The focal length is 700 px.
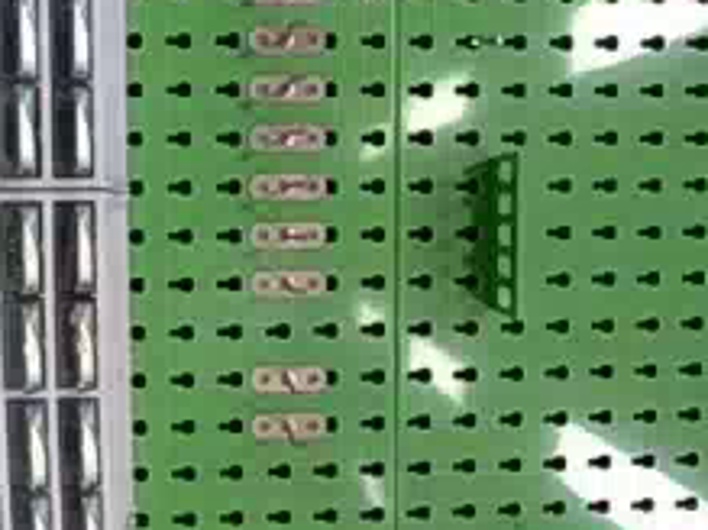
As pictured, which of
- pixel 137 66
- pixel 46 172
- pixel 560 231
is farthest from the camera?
pixel 560 231

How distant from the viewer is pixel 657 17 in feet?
2.55

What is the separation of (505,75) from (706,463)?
0.47 metres

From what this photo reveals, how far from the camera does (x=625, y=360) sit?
79.6cm

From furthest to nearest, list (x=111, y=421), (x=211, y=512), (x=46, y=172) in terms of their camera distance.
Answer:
(x=211, y=512) > (x=111, y=421) > (x=46, y=172)

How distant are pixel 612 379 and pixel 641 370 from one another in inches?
1.44

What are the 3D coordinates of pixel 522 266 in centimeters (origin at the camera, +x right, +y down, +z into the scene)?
(15.8, 0.1, 70.4)

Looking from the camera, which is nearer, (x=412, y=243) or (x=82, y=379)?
(x=82, y=379)

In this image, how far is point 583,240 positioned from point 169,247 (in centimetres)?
43.4

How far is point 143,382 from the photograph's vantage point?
705mm

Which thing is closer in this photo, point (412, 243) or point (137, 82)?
point (137, 82)

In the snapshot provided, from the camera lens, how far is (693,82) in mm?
789

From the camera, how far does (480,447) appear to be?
30.38 inches

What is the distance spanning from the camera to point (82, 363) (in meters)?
0.55

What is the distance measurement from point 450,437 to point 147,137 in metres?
0.45

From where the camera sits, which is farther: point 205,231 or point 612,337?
point 612,337

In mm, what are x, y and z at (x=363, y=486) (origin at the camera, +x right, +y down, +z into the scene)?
(7, 233, 751)

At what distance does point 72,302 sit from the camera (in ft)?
1.79

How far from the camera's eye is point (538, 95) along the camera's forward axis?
75.9 centimetres

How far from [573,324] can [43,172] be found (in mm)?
557

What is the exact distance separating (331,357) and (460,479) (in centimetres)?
19.2

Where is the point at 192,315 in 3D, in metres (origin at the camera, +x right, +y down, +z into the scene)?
(-0.167, 0.052, 0.706)

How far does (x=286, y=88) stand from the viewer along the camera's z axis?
27.85 inches
